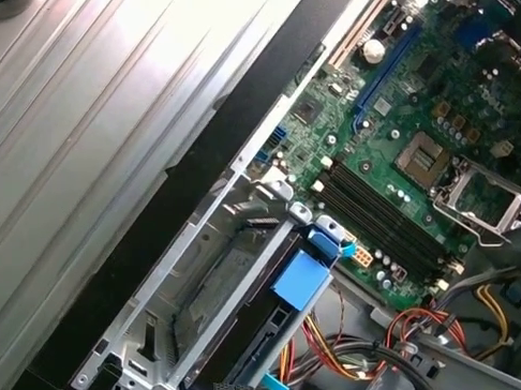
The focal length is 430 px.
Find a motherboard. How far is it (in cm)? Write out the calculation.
Position in the image: (407, 140)
Endpoints: (348, 233), (502, 45)
Apparent size = sqrt((502 - 348)**2 + (233 - 45)**2) = 243 px
True size ~ 21.5 cm
Distance from the camera = focal length * true size / apparent size = 430 * 21.5 / 243 = 38.0 cm
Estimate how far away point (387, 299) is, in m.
0.38
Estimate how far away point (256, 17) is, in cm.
37.1
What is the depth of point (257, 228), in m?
0.31
